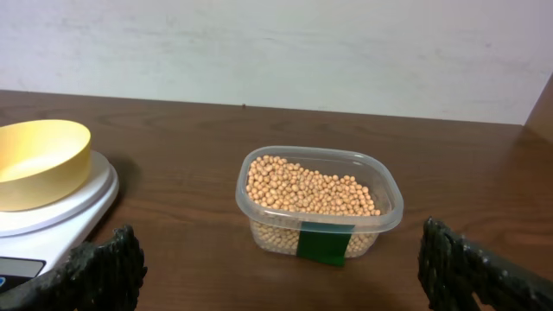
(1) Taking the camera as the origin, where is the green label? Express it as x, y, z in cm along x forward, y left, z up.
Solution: 26.5, -4.5, -8.7
